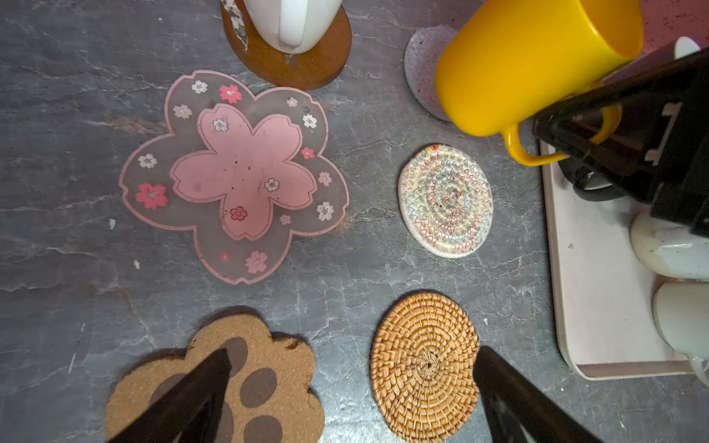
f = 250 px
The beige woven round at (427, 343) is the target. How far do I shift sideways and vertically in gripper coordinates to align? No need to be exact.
0.06 meters to the right, 0.09 meters down
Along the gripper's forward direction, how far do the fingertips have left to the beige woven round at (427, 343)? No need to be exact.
about 0.08 meters
